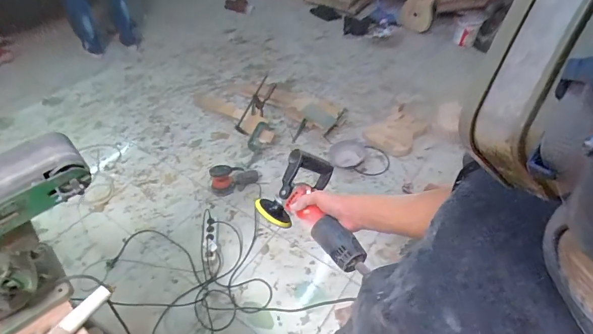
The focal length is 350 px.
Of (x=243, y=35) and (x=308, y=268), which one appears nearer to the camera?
(x=308, y=268)

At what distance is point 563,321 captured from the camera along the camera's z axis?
0.172 m

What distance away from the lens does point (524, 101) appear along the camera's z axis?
4.19 inches

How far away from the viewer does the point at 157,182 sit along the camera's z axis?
172.7cm

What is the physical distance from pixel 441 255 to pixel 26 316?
0.757 m

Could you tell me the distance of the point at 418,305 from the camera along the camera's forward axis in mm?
298

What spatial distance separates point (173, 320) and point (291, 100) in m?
1.333

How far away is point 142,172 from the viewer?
175.0 centimetres

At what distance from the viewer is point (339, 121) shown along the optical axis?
208.0 cm

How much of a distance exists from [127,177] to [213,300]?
2.652 feet

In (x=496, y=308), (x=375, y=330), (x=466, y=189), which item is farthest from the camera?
(x=375, y=330)

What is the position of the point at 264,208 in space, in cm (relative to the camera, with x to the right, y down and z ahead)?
(-6.8, 9.0, 75.9)

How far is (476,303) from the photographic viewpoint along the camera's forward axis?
0.233 meters

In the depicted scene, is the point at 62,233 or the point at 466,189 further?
the point at 62,233

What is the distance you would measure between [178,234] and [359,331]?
4.284ft

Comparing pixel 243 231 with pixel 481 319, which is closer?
pixel 481 319

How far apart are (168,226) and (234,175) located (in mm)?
382

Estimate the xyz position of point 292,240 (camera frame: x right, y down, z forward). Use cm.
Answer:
(-1.7, 33.5, 158.5)

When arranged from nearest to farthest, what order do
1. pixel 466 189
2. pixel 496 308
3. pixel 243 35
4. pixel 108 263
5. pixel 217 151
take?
pixel 496 308 → pixel 466 189 → pixel 108 263 → pixel 217 151 → pixel 243 35

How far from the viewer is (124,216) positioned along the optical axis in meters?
1.594

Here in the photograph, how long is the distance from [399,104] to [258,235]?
1173 millimetres

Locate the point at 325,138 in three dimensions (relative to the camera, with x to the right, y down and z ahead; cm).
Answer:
(17.0, -16.1, 201.4)

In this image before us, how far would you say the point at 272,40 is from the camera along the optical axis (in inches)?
107.93
